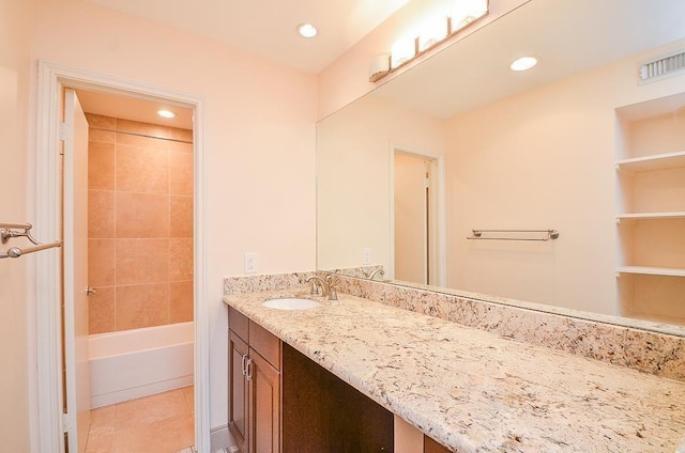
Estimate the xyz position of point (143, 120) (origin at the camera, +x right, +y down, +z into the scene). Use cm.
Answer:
(-180, -96, 277)

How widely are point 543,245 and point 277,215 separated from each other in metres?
1.47

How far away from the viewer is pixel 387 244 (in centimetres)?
182

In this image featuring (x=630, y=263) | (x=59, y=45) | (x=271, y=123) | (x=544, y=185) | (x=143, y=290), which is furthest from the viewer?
(x=143, y=290)

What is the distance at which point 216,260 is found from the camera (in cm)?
178

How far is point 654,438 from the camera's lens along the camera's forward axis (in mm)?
552

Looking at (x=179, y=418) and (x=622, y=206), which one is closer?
(x=622, y=206)

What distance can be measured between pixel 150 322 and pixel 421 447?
2.89m

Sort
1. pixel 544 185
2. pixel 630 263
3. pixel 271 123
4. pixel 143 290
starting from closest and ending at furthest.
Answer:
pixel 630 263 → pixel 544 185 → pixel 271 123 → pixel 143 290

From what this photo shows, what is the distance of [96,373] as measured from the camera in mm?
2295

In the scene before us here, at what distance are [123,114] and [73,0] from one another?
135 cm

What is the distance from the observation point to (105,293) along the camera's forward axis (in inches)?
104

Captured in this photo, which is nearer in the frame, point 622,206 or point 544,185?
point 622,206

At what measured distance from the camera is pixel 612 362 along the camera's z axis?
895mm

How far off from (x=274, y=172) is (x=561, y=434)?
182 centimetres

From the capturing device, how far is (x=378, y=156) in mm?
1895

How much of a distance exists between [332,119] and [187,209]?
6.00 ft

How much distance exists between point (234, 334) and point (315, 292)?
51cm

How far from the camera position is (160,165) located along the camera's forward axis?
290cm

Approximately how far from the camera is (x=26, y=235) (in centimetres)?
105

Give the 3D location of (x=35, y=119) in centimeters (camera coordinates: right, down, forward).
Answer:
(-136, -48, 136)

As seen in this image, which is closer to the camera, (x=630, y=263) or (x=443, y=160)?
(x=630, y=263)

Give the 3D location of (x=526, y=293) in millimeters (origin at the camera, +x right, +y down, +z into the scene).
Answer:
(691, 252, 1150)
